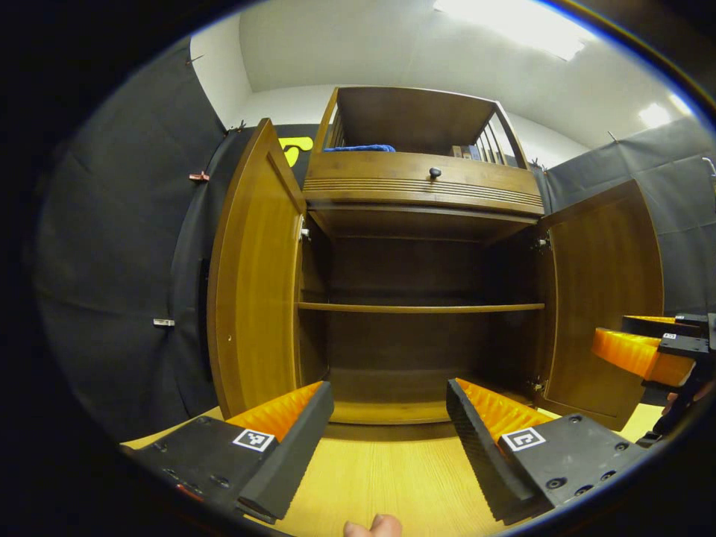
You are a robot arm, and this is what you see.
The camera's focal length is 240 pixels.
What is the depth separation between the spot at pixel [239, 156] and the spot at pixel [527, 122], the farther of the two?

31.7cm

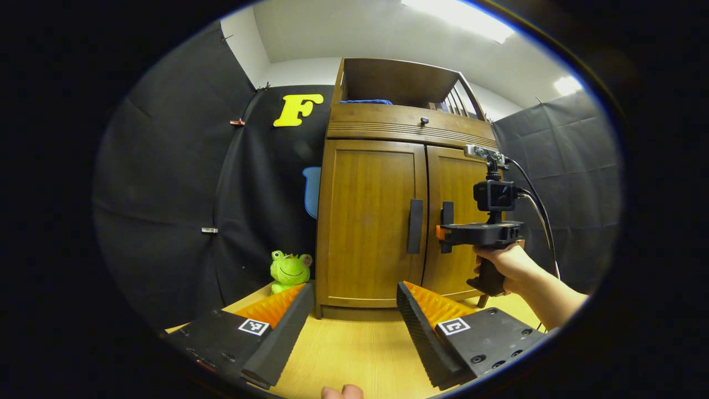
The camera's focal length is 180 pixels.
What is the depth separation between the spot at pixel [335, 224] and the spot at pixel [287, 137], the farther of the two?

48.1cm

